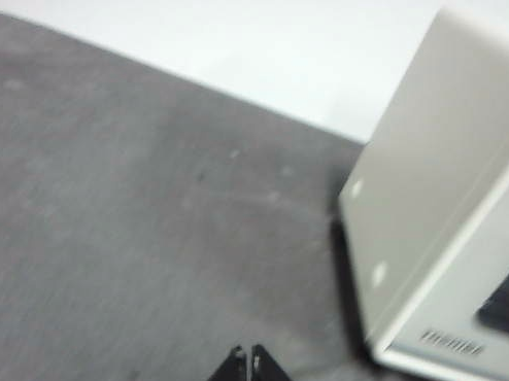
tool tip to the oven @ column 469, row 226 along axis	12.2 cm
the oven @ column 469, row 226 left-right offset	right by 11.0 cm
